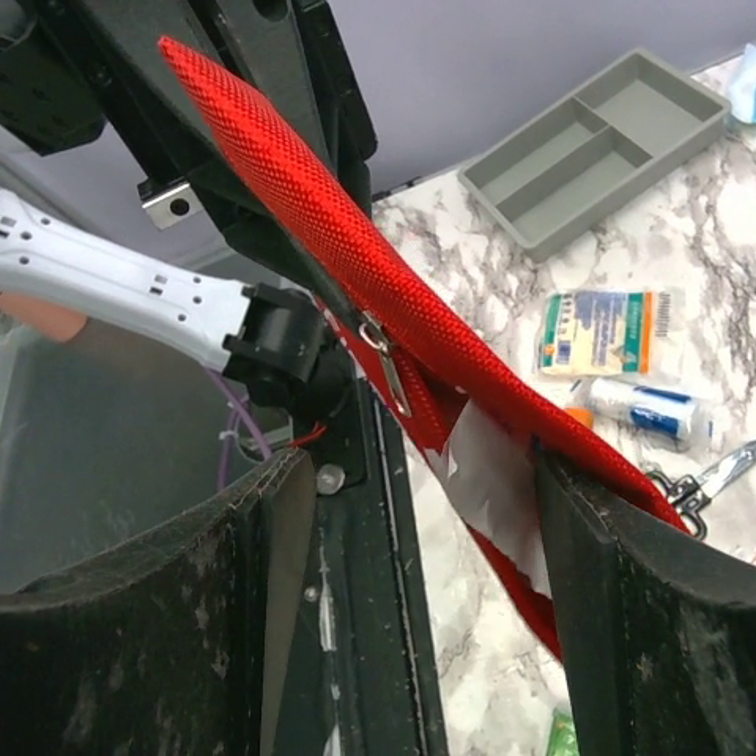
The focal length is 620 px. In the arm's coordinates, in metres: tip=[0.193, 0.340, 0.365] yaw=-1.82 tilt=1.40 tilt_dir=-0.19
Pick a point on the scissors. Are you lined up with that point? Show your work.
Scissors: pixel (690, 492)
Spot straight below the gripper: (421, 463)
Error right in the picture ≈ 0.083 m
Error up in the picture ≈ 0.099 m (as if seen from straight overhead; perspective puts the point's pixel below the landing spot)
Picture right, in the arm's axes = (cos(yaw), sin(yaw)) = (cos(-1.82), sin(-1.82)) = (-0.247, -0.969)
Picture up, in the arm's axes = (-sin(yaw), cos(yaw)) = (0.969, -0.247)
Move = error right × picture right + error up × picture up = 0.083 × (-0.247, -0.969) + 0.099 × (0.969, -0.247) = (0.075, -0.105) m
Target = tip + move = (0.193, 0.340) + (0.075, -0.105) = (0.268, 0.235) m
Distance to move = √(0.075² + (-0.105)²) = 0.129 m
Lined up (within 0.02 m)? 0.129 ≥ 0.02, so no
